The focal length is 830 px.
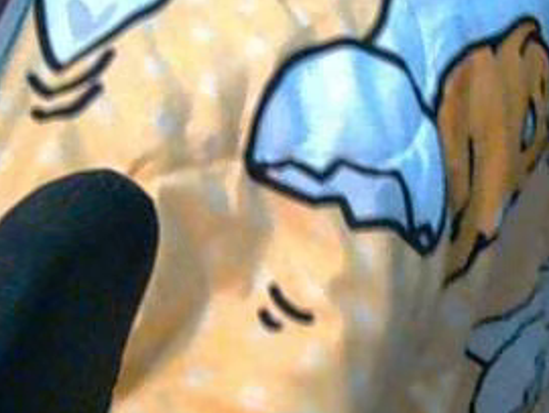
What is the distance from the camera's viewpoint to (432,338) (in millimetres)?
459

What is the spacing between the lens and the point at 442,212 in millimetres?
408

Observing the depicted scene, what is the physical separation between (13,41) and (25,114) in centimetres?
4.5

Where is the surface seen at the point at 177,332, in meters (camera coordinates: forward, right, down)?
(0.344, -0.038, 0.051)

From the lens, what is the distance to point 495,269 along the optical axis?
1.645 ft

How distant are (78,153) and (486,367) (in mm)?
337

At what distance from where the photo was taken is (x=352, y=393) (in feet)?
1.174

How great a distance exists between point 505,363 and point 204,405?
0.313 metres

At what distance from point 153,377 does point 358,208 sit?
11.5 centimetres

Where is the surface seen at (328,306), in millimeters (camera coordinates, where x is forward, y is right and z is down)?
(361, 24, 43)

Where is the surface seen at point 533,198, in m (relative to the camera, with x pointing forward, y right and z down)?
(0.515, 0.164, -0.005)

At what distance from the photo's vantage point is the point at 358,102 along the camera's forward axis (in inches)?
15.31

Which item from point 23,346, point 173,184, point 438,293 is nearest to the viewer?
point 23,346

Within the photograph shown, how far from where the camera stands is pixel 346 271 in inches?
14.42

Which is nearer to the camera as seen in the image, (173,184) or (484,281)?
(173,184)

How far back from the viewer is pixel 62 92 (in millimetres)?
361

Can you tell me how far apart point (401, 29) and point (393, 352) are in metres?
0.158

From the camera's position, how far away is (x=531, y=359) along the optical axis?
0.614m

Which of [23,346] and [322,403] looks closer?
[23,346]

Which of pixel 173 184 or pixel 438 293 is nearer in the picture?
pixel 173 184

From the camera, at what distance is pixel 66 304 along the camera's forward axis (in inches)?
3.08

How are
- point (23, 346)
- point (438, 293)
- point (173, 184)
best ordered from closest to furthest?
point (23, 346), point (173, 184), point (438, 293)

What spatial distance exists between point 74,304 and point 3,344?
0.041ft
